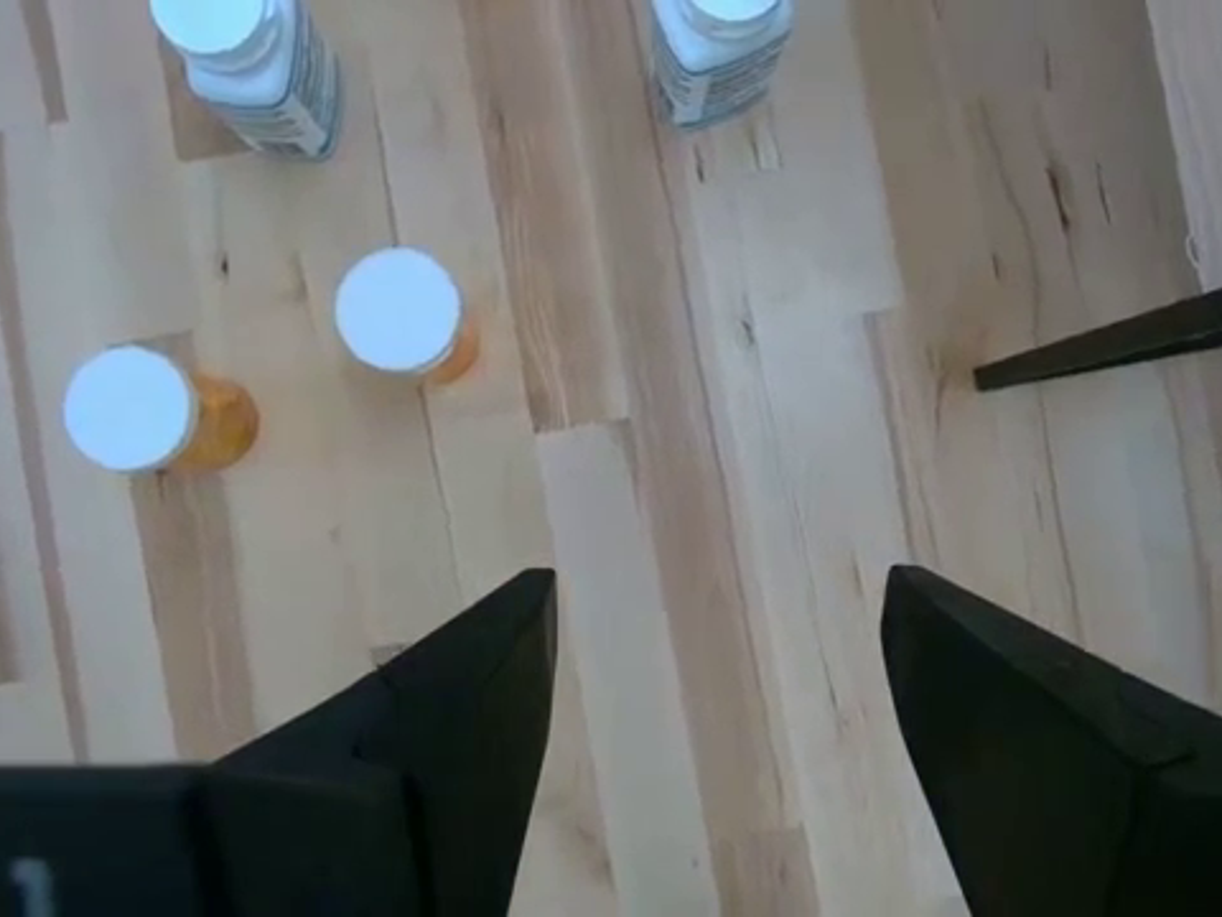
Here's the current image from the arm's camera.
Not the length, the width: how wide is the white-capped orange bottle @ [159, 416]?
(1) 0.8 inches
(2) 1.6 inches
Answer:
2
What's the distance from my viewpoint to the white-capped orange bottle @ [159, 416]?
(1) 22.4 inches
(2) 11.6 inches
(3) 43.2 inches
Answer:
2
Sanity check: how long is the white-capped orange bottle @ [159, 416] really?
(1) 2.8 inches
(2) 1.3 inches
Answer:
1
